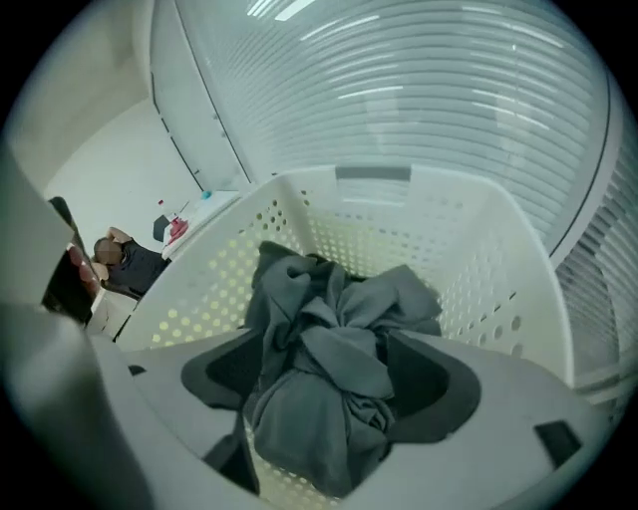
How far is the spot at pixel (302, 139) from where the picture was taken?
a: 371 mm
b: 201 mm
a: 371 mm
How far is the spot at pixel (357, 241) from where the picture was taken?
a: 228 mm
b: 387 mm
a: 228 mm
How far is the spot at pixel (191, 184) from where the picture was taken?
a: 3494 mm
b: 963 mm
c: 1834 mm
c: 1834 mm
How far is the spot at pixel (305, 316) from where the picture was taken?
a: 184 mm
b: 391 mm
a: 184 mm
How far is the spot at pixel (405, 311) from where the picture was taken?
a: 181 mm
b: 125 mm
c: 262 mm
a: 181 mm
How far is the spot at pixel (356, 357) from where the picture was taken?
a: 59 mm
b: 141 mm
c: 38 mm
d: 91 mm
b: 141 mm
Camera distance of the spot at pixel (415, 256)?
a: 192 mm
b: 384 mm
a: 192 mm
